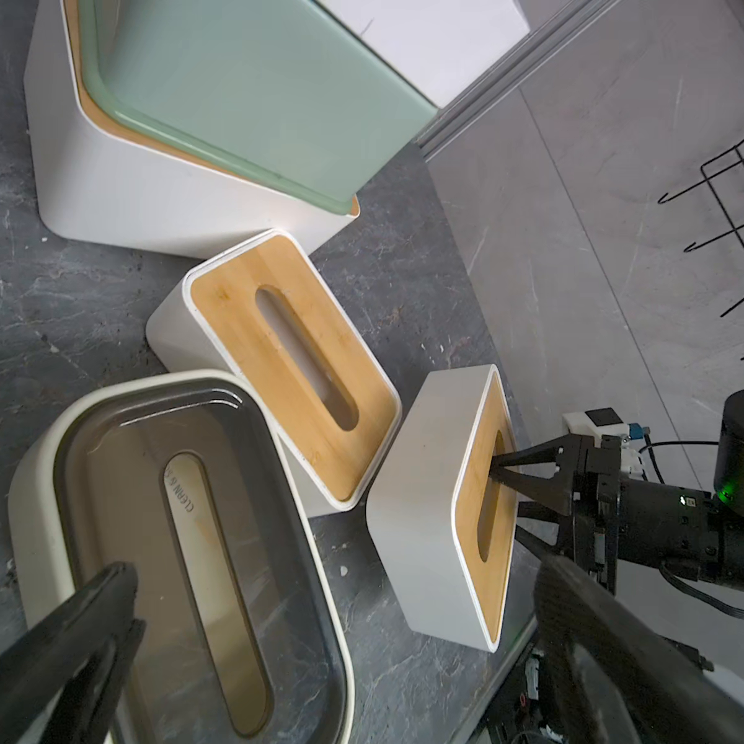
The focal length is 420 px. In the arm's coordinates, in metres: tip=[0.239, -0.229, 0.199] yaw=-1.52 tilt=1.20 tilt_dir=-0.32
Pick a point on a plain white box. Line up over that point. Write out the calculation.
Plain white box: at (446, 582)
Spot straight below the gripper: (92, 623)
Error right in the picture ≈ 0.176 m
Error up in the picture ≈ 0.022 m
Picture right, in the arm's axes = (cos(yaw), sin(yaw)) = (cos(-1.52), sin(-1.52)) = (0.051, -0.999)
Picture up, in the arm's axes = (-sin(yaw), cos(yaw)) = (0.999, 0.051)
Move = error right × picture right + error up × picture up = 0.176 × (0.051, -0.999) + 0.022 × (0.999, 0.051) = (0.031, -0.175) m
Goal = tip + move = (0.239, -0.229) + (0.031, -0.175) = (0.270, -0.404) m
Distance to move = √(0.031² + (-0.175)²) = 0.178 m
Already lined up (within 0.02 m)? 0.178 ≥ 0.02, so no
